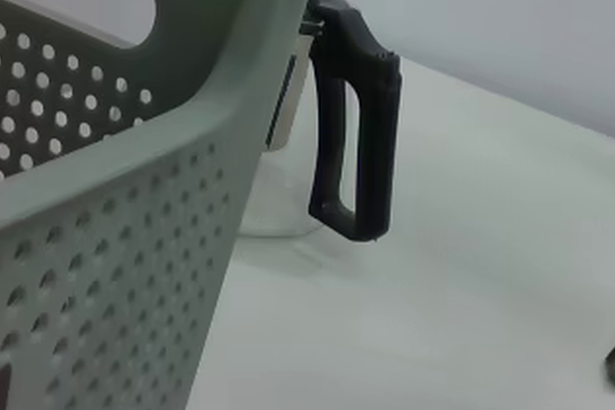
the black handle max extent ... 10.9 cm
